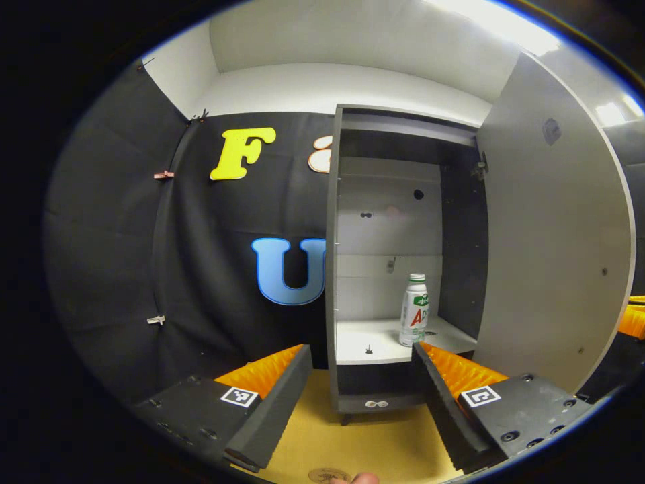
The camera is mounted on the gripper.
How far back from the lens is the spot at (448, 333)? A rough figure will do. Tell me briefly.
Its depth is about 18 in.
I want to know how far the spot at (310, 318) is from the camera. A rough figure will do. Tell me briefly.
The depth is 32 in.
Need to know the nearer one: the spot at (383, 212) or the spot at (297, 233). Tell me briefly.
Going with the spot at (383, 212).
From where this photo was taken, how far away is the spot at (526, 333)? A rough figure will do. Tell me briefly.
Around 9 in.
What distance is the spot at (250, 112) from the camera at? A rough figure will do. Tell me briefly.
Roughly 36 in.
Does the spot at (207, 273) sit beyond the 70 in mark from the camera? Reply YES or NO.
NO
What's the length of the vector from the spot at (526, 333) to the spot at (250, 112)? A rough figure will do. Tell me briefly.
That's roughly 56 in.
